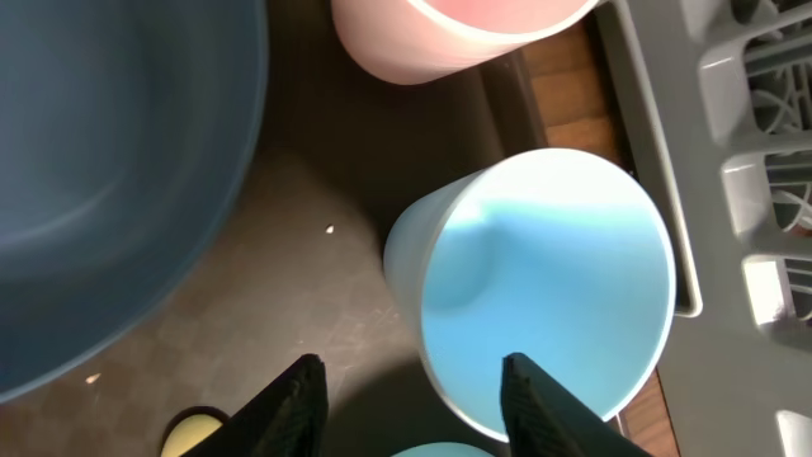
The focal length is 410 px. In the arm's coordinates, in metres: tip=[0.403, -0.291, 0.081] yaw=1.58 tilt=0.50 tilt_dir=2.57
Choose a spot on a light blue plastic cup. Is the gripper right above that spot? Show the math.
Light blue plastic cup: pixel (539, 279)
Where the gripper would land: (350, 300)
Gap right in the image: about 0.064 m
Gap up in the image: about 0.012 m
Image right, in the arm's axes = (cos(yaw), sin(yaw)) = (cos(1.58), sin(1.58)) = (-0.009, 1.000)
Image up, in the arm's axes = (-sin(yaw), cos(yaw)) = (-1.000, -0.009)
Move = gap right * image right + gap up * image up = 0.064 * (-0.009, 1.000) + 0.012 * (-1.000, -0.009) = (-0.013, 0.064) m
New position = tip + move = (0.403, -0.291) + (-0.013, 0.064) = (0.390, -0.227) m
Length of the move = sqrt((-0.013)^2 + 0.064^2) = 0.065 m
Lined up (within 0.02 m)? 0.065 >= 0.02, so no
